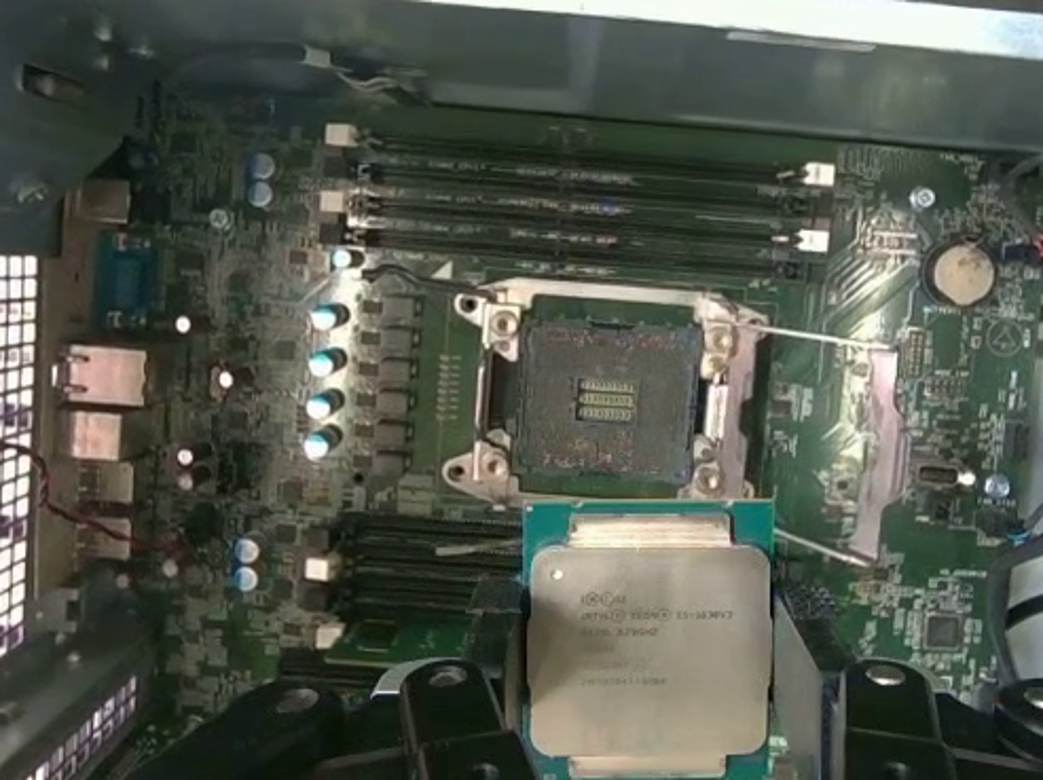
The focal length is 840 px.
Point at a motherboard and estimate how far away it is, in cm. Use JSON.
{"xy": [424, 322], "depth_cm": 27.6}
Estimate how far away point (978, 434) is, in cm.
28.4
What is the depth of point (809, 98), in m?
0.227
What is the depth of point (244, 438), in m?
0.276
